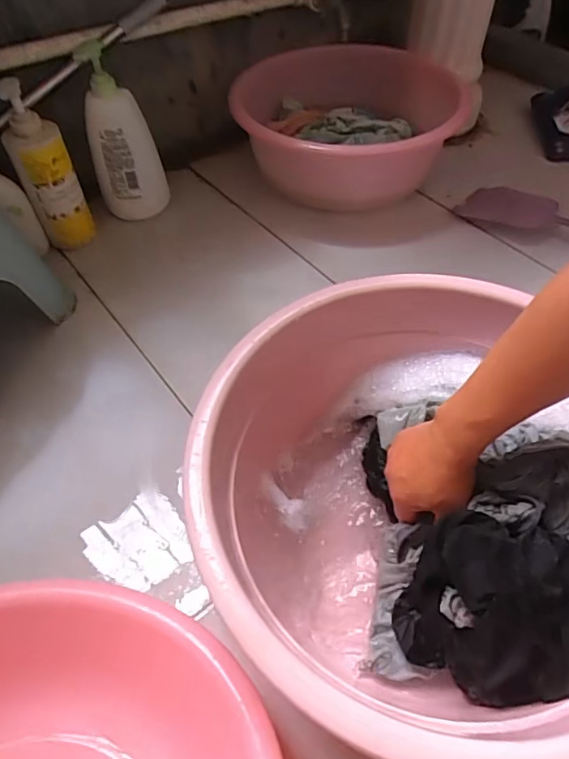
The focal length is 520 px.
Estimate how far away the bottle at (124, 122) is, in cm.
82.6
